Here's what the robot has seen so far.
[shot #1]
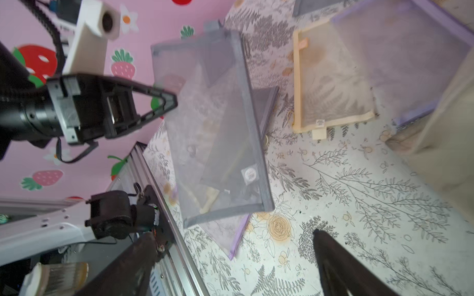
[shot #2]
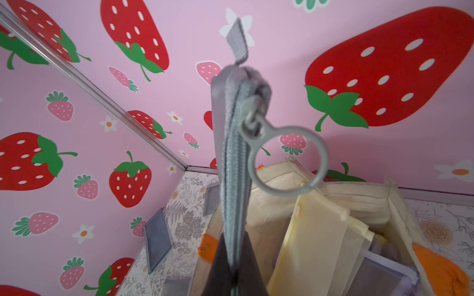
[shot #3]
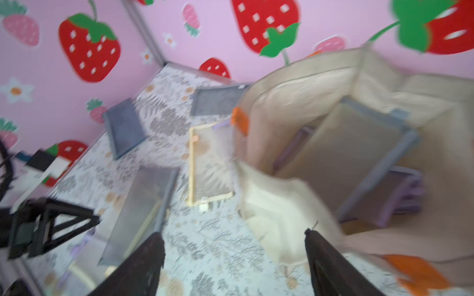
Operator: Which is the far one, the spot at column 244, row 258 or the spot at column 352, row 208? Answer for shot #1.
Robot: the spot at column 244, row 258
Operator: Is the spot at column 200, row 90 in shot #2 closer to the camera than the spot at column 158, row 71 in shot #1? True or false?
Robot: false
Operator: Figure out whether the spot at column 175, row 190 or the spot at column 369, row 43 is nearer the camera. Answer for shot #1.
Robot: the spot at column 369, row 43
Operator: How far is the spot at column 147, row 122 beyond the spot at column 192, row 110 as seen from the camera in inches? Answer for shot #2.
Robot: approx. 7.7 inches
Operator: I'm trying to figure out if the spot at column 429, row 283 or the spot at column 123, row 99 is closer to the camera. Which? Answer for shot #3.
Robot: the spot at column 429, row 283
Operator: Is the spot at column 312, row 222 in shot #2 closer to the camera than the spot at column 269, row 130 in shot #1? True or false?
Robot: true
